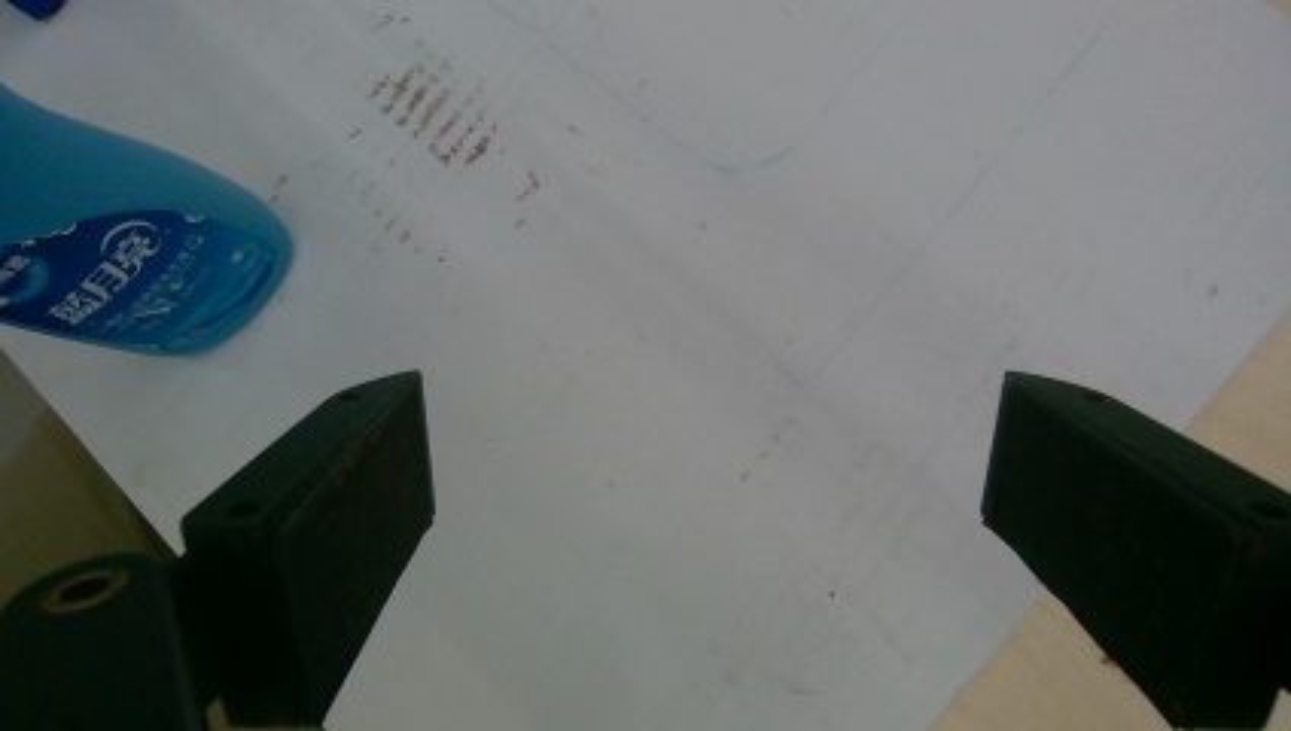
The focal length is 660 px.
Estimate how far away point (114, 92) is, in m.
0.356
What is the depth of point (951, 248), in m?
0.283
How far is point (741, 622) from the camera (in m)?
0.272
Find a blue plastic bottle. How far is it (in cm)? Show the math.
Pixel: (144, 251)
Opposite edges: (78, 339), (155, 150)
Span in the image = √((155 - 78)² + (339 - 150)²) = 204 px
True span ≈ 8.1 cm
Depth = focal length × true span / span in the image = 660 × 8.1 / 204 = 26.2 cm
